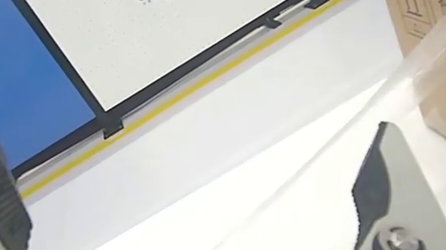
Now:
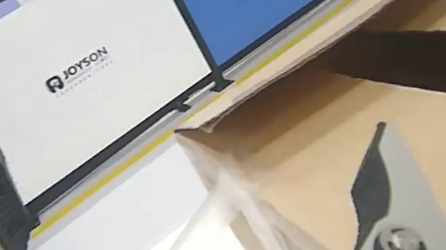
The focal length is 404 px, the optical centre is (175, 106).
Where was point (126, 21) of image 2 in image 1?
out of view
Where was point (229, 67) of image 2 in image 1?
out of view
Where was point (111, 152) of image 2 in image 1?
[194, 65]
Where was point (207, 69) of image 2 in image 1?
out of view
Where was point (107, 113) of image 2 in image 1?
[193, 25]
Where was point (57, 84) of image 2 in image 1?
out of view
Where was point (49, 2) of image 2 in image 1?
out of view
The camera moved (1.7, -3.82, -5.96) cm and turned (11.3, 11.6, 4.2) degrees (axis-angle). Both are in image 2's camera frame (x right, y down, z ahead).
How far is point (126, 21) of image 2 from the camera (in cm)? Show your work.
Match in image 1: out of view, so can't triangulate
Depth by eye ≈ 245.5 cm
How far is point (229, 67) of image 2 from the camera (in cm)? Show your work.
Match in image 1: out of view, so can't triangulate
Depth by eye ≈ 283.8 cm
